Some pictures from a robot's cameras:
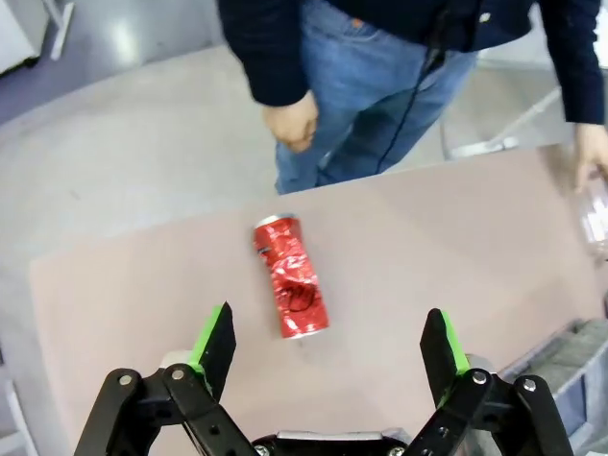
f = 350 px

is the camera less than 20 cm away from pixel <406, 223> No
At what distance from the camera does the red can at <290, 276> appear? 35.0 cm
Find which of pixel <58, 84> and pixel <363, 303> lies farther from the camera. Pixel <58, 84>
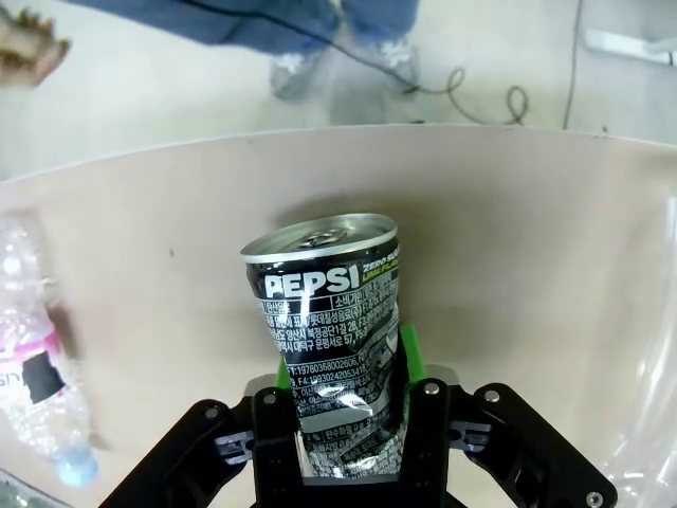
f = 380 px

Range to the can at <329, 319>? 10.4 cm
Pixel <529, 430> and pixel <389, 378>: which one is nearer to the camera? Pixel <529, 430>
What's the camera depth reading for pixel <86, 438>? 20.0 cm
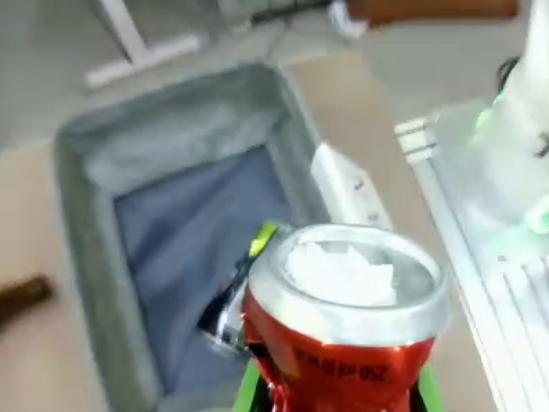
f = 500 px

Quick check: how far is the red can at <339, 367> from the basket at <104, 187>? 43.2 cm
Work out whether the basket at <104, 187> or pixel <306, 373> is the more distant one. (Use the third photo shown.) The basket at <104, 187>
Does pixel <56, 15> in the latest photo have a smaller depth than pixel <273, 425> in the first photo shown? No
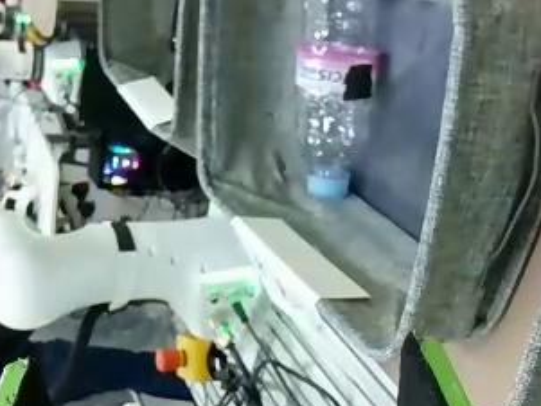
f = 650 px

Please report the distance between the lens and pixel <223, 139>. 56.0 cm
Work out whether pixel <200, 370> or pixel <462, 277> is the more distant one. Pixel <200, 370>
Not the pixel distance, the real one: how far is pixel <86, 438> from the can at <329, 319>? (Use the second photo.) 22.0 cm
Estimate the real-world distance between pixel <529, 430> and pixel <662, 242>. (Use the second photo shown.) 12.4 cm
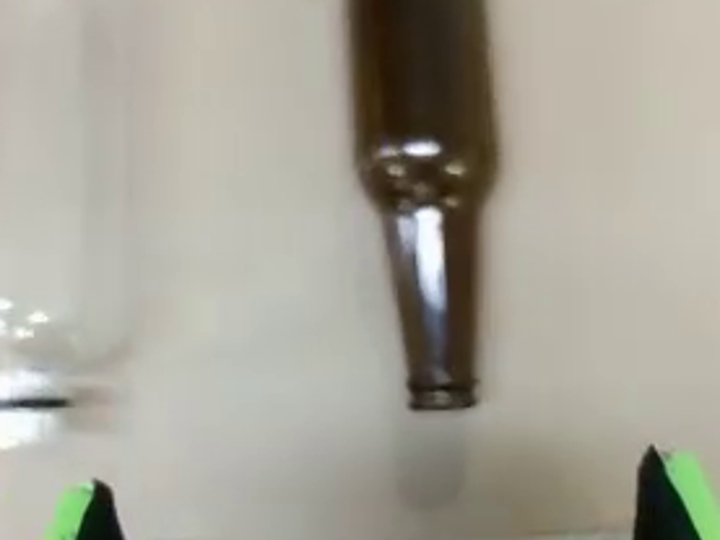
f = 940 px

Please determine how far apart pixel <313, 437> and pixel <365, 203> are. 9.4 cm
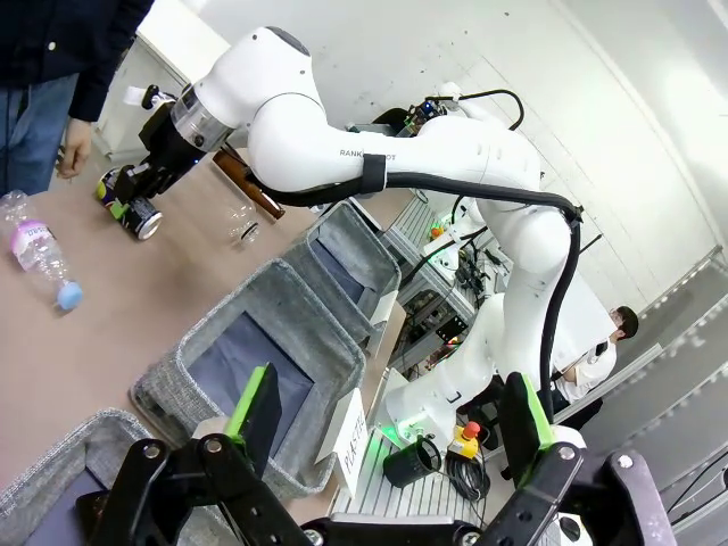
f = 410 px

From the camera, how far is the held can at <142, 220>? 53.7 cm
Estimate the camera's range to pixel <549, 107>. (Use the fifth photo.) 37.1 cm
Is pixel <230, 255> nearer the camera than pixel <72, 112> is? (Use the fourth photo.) Yes
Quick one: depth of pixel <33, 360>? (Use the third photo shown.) 45.5 cm
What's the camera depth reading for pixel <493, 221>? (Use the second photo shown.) 14.2 cm
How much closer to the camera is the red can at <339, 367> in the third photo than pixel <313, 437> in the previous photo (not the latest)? 26.0 cm
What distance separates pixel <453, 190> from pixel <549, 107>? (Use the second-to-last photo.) 7.3 cm
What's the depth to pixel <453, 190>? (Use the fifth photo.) 32.7 cm
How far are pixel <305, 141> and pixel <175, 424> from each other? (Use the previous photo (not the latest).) 12.4 cm
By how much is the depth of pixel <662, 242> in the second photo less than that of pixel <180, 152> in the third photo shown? 36.6 cm
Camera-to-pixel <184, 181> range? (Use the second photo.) 15.1 cm
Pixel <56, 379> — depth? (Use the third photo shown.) 44.5 cm
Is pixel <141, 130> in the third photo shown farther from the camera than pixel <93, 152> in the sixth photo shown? No
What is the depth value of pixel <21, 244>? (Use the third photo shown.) 51.1 cm
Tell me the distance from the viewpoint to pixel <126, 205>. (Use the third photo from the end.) 271.6 cm
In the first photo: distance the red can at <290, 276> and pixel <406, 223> 17.5 cm
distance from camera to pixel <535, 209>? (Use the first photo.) 46.7 cm
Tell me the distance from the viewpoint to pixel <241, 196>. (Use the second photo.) 15.0 cm
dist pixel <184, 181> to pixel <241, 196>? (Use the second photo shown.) 2.7 cm
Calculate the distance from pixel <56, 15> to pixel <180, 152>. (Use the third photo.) 181.1 cm
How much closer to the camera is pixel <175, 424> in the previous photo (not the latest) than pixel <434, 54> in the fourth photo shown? 6.3 cm
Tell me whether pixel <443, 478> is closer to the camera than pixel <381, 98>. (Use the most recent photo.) Yes
